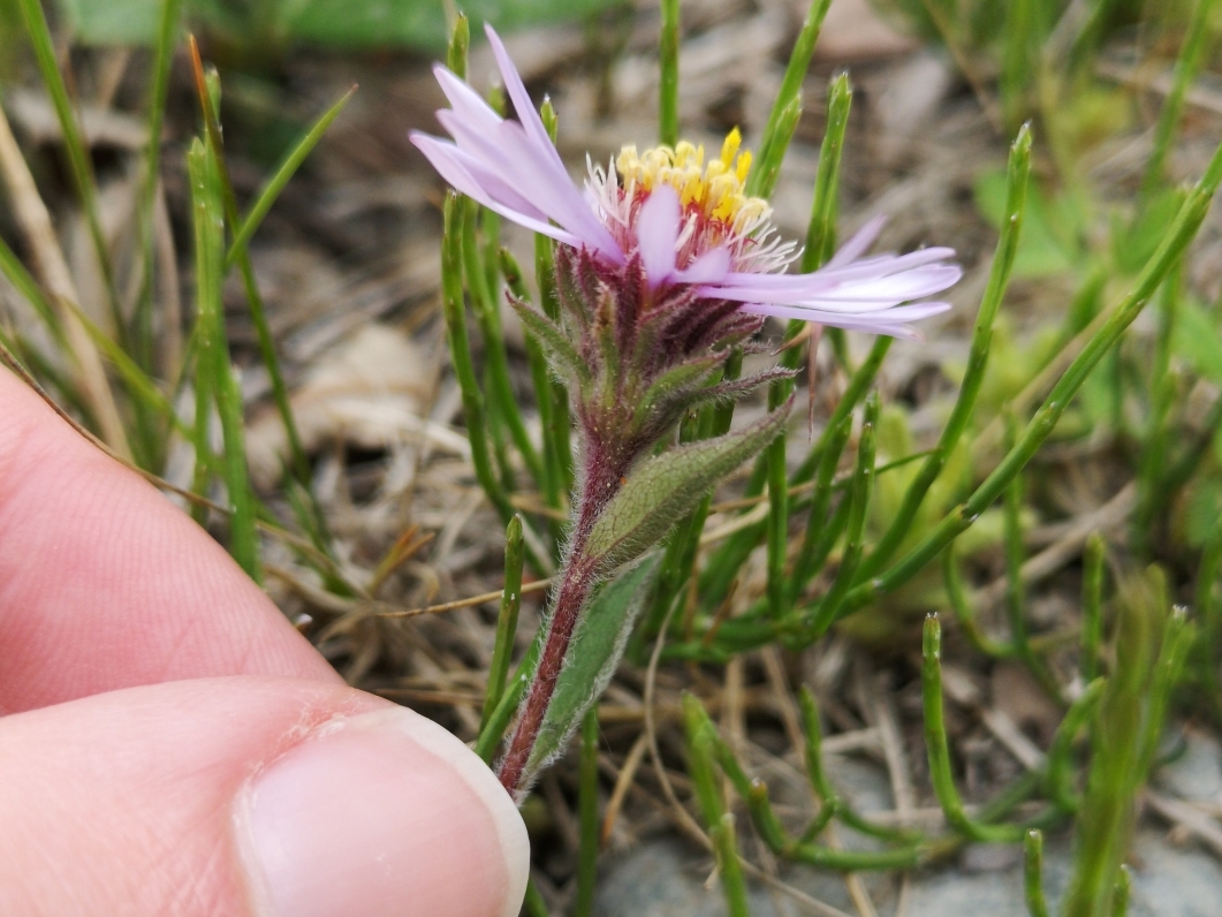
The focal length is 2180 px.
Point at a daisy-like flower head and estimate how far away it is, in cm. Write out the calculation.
Position in the image: (674, 221)
Endpoints: (415, 136), (943, 311)
Apparent size = sqrt((943 - 415)^2 + (311 - 136)^2) = 556 px
Real size: about 2.8 cm
Distance from the camera = focal length * real size / apparent size = 2180 * 2.8 / 556 = 11.0 cm
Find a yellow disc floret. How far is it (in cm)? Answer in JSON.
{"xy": [698, 181], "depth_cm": 11.8}
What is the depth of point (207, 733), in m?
0.111
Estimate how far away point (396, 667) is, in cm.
15.1
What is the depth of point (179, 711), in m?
0.111
